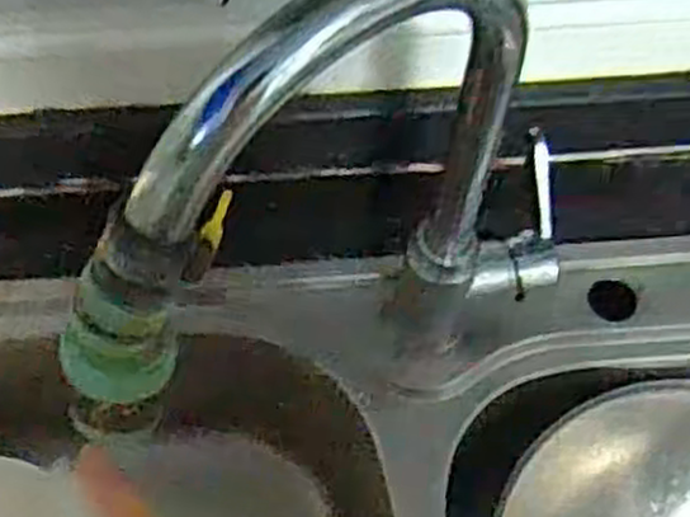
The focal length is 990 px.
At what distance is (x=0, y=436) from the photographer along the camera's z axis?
2.201ft

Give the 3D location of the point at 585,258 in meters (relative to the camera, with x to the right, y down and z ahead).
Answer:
(0.159, 0.001, 0.669)

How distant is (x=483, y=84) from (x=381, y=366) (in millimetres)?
276

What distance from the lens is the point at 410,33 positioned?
0.627 metres

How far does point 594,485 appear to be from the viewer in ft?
2.150

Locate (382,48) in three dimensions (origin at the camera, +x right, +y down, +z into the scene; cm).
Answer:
(2.3, -13.1, 63.0)

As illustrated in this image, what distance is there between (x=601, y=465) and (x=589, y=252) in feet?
0.462

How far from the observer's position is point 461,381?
624mm

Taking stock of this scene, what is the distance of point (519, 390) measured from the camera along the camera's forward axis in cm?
63.8

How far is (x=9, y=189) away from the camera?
0.637 m

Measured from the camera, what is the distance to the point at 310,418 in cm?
72.3

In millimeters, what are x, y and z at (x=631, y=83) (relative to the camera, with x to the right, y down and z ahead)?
(192, -117, 688)

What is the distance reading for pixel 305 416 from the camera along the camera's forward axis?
0.724m

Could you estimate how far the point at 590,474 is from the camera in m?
0.652
